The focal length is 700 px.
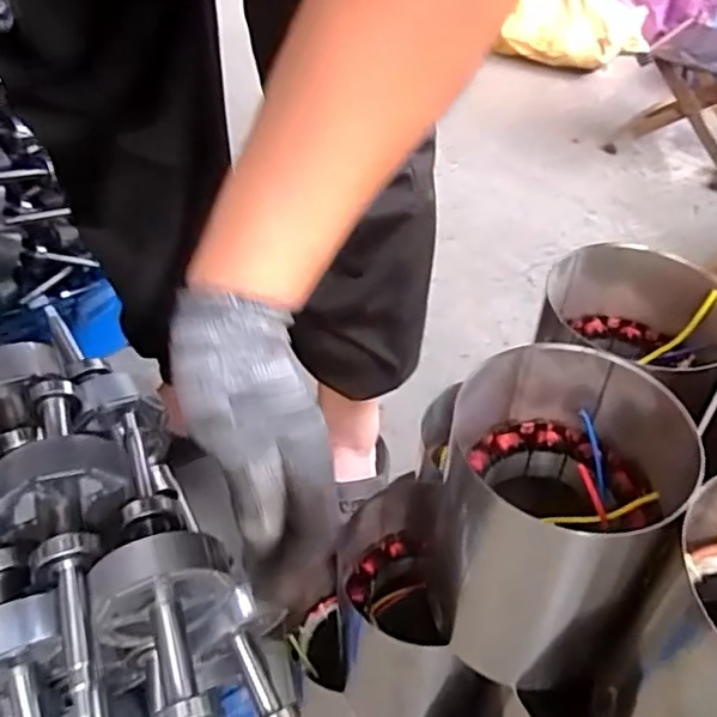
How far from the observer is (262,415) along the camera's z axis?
345mm

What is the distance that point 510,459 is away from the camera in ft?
1.369

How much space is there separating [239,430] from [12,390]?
24.4 cm

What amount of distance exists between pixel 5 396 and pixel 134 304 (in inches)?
10.92

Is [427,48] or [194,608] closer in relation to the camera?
[427,48]

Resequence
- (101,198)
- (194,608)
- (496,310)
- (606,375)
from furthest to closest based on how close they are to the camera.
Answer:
(496,310), (101,198), (194,608), (606,375)

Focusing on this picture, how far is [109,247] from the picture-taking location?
0.736 metres

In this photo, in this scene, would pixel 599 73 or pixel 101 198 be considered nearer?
pixel 101 198

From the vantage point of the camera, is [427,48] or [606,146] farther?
[606,146]

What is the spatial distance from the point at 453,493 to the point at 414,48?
22.7 centimetres

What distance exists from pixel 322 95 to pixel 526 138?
1345mm

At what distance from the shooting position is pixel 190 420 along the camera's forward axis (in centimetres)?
35.7

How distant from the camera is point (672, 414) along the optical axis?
1.164ft

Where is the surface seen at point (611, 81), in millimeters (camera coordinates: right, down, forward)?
(685, -750, 1828)

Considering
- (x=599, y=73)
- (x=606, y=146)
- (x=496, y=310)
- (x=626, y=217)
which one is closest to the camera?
(x=496, y=310)

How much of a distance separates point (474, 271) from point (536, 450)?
83.3 centimetres

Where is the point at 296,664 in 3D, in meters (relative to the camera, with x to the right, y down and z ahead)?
(-0.054, 0.273, 0.642)

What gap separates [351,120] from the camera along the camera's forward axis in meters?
0.335

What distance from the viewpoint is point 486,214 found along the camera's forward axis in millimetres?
1354

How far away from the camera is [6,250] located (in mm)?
823

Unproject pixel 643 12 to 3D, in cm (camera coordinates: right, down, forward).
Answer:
(80.5, -97.8, 189.3)

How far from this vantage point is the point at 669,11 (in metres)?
1.908

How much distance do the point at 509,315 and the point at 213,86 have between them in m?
0.631
